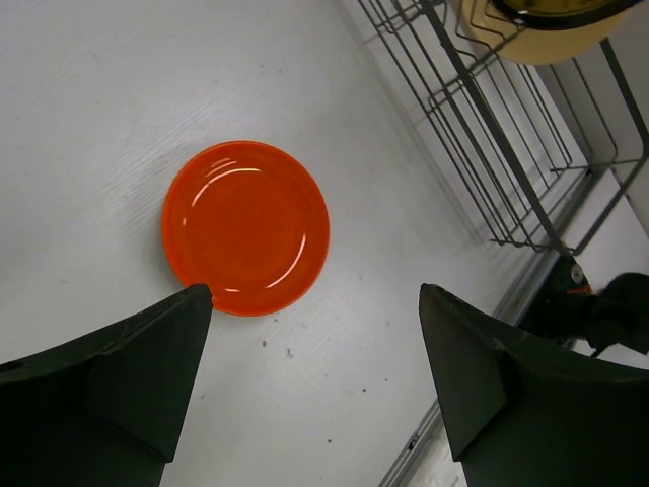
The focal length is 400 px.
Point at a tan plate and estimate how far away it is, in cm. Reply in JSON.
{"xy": [534, 46], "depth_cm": 42.6}
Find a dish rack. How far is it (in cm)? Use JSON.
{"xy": [510, 109], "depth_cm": 55.6}
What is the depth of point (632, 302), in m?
0.45
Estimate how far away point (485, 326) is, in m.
0.10
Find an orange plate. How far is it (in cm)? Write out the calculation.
Pixel: (246, 218)
Edges: (245, 141), (245, 315)
Size in pixels = 315 - 141 = 174 px
True size: about 14.8 cm
Depth = focal length * true size / size in pixels = 400 * 14.8 / 174 = 34.0 cm
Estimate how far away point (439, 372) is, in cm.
12.2
